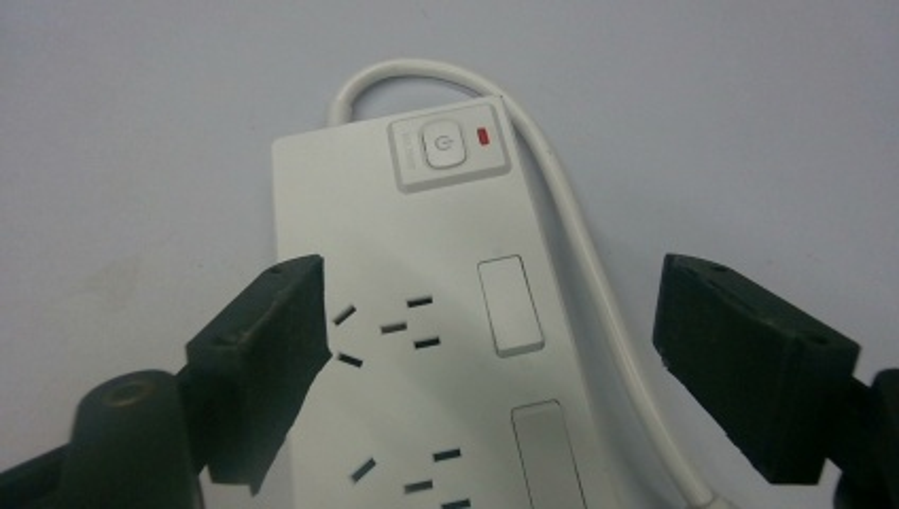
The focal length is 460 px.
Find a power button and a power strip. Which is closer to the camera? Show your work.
Power button: at (442, 132), depth ≈ 15.7 cm
Power strip: at (448, 423), depth ≈ 12.8 cm
Depths: 12.8 < 15.7
Closer to the camera: power strip
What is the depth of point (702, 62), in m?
0.19
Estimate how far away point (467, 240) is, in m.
0.15
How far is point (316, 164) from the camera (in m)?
0.16
